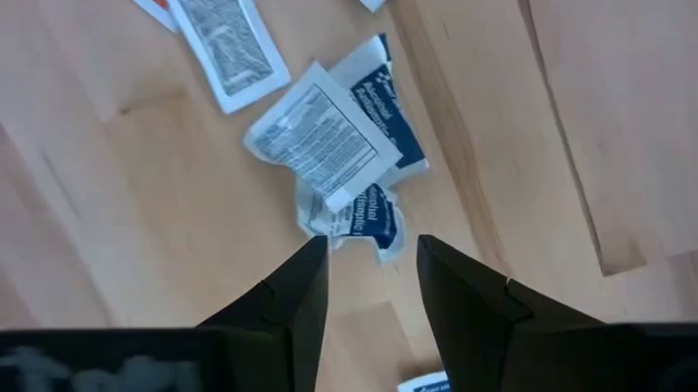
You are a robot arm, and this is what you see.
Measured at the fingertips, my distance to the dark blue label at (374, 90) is 6.5 cm.
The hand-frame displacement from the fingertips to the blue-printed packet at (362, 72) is 0.5 cm to the left, 5.2 cm up and 4.8 cm forward.
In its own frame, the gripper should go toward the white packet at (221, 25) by 6.0 cm to the left and 7.0 cm up.
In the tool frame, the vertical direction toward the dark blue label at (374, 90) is up.
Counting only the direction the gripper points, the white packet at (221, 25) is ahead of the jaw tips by 5.8 cm.
